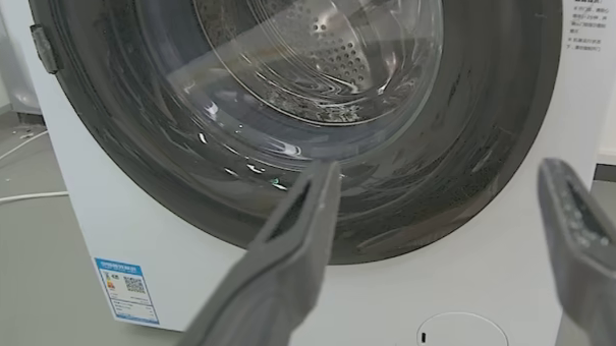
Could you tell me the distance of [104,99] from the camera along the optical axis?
0.575 meters

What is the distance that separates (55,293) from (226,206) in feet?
1.728

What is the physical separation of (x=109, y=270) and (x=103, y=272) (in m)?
0.010

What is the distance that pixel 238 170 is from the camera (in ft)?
1.888

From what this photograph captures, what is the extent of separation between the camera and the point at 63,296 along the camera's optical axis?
951 millimetres

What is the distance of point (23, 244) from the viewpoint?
1.100 meters

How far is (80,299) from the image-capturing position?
0.941 metres

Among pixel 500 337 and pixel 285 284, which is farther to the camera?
pixel 500 337

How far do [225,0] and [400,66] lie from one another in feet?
0.643

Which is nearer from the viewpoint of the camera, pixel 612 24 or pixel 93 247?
pixel 612 24

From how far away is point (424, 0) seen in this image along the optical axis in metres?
0.436

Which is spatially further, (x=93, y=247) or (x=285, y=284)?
(x=93, y=247)

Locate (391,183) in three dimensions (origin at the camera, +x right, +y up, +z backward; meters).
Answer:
(0.081, -0.011, -0.496)

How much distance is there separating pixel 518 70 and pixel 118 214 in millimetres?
533

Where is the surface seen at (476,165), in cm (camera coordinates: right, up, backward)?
(15.0, 0.7, -43.8)

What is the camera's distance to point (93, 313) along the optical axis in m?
0.905

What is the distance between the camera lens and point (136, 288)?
30.51 inches

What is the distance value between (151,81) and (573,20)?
0.426 m

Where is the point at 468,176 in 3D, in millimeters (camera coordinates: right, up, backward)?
(146, -4, -445)

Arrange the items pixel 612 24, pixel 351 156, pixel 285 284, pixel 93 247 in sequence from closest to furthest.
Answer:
pixel 285 284
pixel 612 24
pixel 351 156
pixel 93 247

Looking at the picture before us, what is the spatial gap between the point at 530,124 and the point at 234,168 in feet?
1.057

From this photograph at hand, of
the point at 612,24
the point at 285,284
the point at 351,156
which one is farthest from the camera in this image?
the point at 351,156

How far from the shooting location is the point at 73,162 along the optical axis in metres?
0.677
